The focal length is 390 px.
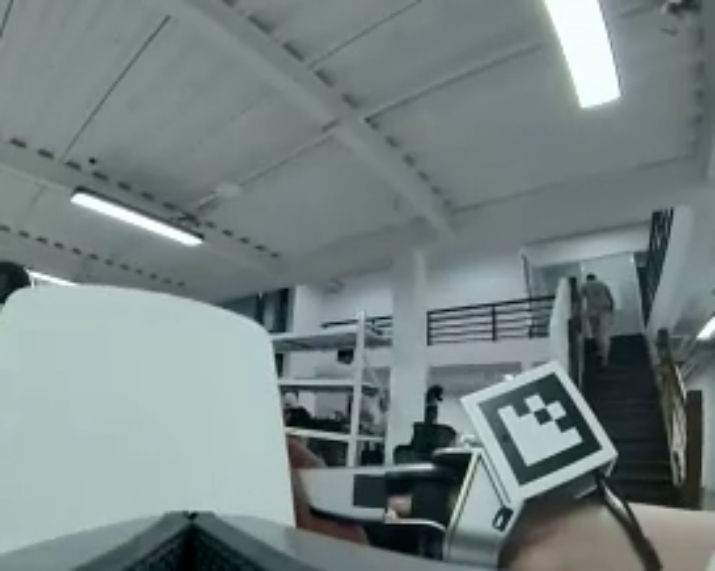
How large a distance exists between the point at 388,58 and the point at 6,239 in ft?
14.67

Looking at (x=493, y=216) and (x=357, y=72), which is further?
(x=493, y=216)

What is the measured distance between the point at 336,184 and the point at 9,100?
2505 millimetres

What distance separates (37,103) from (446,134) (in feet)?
8.90

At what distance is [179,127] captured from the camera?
241.8 cm

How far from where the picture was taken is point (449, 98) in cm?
238.4

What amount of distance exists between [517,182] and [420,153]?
0.83 meters

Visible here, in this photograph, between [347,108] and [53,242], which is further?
[53,242]

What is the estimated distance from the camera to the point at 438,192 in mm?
3333

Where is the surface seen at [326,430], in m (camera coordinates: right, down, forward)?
(-0.212, 1.218, 3.280)

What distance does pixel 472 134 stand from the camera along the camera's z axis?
2.69m

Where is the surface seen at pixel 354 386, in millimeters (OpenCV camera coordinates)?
(3, 738, 2971)

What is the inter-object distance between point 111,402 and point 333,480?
0.16m

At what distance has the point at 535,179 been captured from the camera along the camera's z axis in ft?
10.22

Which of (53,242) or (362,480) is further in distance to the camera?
(53,242)

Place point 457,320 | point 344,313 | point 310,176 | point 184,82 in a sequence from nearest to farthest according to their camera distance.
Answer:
point 184,82 < point 310,176 < point 344,313 < point 457,320

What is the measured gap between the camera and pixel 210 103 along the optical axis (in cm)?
226.7

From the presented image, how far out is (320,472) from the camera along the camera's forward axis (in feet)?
0.78

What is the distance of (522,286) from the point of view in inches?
278.41

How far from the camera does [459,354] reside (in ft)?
25.31

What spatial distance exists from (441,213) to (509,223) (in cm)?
53.9

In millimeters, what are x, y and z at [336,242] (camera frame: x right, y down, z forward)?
(-202, -442, 4169)

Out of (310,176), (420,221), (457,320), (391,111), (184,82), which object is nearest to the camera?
(184,82)
